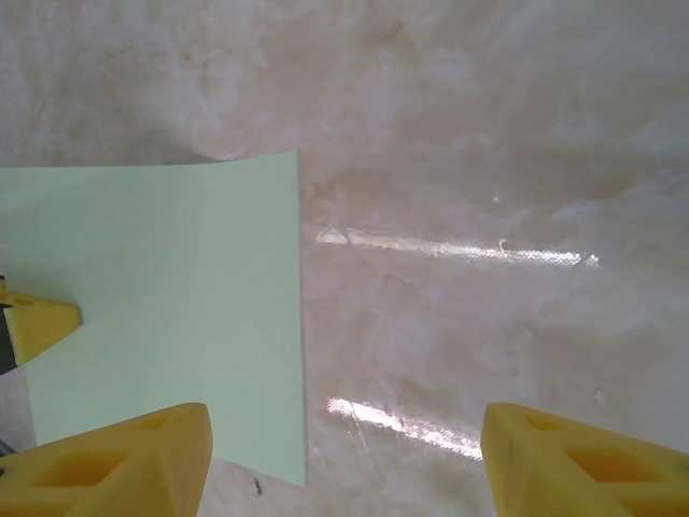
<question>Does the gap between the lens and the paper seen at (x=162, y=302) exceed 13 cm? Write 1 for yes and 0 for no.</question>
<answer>1</answer>
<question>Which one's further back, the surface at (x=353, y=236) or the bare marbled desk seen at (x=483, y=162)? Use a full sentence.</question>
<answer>Of the two, the surface at (x=353, y=236) and the bare marbled desk seen at (x=483, y=162), the farther is the surface at (x=353, y=236).</answer>
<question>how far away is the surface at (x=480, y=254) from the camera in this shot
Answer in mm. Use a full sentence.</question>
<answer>The distance from the camera to the surface at (x=480, y=254) is 181 mm.</answer>
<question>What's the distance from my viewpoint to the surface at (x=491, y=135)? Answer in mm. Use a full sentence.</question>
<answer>Relative to the camera, the surface at (x=491, y=135) sits at a depth of 177 mm.</answer>
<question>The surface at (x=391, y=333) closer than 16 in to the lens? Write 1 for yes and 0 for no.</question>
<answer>1</answer>
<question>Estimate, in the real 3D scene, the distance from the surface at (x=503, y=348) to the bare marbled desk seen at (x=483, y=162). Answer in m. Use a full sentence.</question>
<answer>The distance of the surface at (x=503, y=348) from the bare marbled desk seen at (x=483, y=162) is about 0.079 m.</answer>
